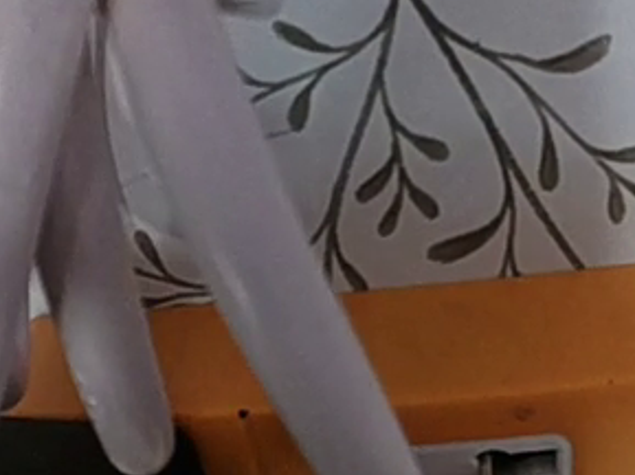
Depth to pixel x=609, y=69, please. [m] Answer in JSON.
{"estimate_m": 0.099}
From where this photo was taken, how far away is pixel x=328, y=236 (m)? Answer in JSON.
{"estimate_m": 0.117}
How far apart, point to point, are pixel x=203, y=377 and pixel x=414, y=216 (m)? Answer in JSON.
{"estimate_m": 0.039}
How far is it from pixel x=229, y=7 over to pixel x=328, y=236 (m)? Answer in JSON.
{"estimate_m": 0.038}
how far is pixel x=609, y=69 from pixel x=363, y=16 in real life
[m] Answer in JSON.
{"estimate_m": 0.036}
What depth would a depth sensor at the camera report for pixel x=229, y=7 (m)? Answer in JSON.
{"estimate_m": 0.105}
